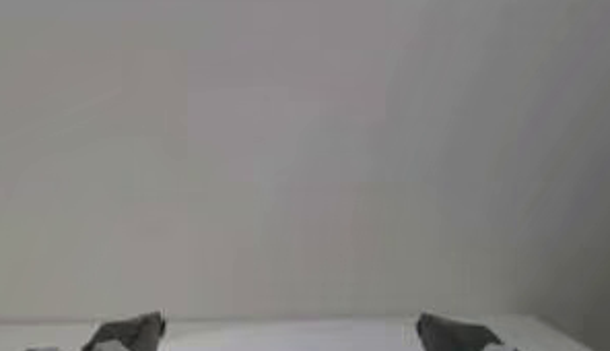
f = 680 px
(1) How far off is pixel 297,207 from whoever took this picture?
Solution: roughly 74.9 cm
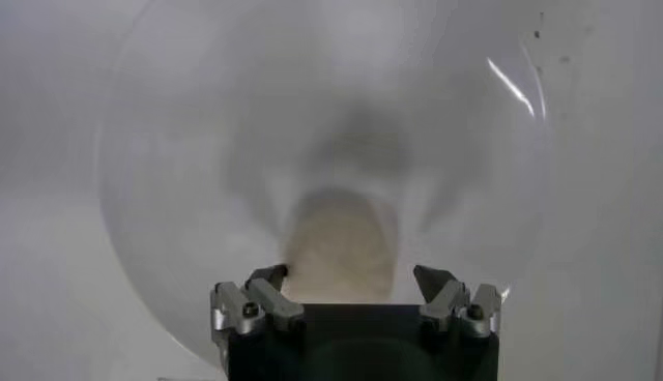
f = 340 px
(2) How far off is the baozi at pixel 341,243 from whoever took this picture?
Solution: roughly 25.2 cm
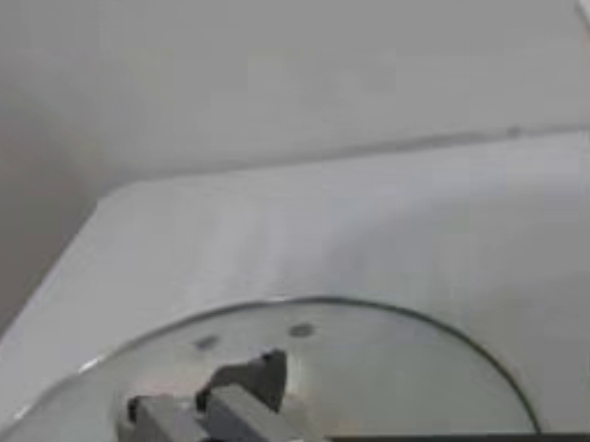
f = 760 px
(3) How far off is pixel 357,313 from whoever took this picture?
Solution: roughly 45.3 cm
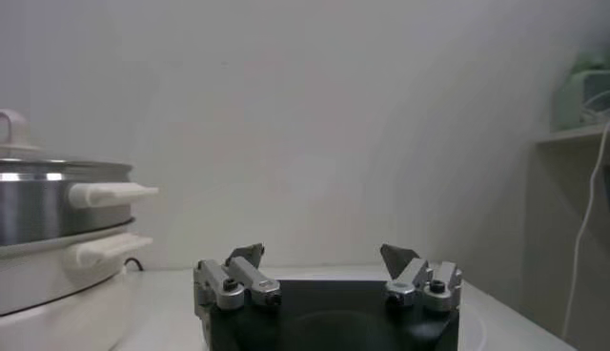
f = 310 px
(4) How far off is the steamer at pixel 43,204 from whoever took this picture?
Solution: roughly 27.8 cm
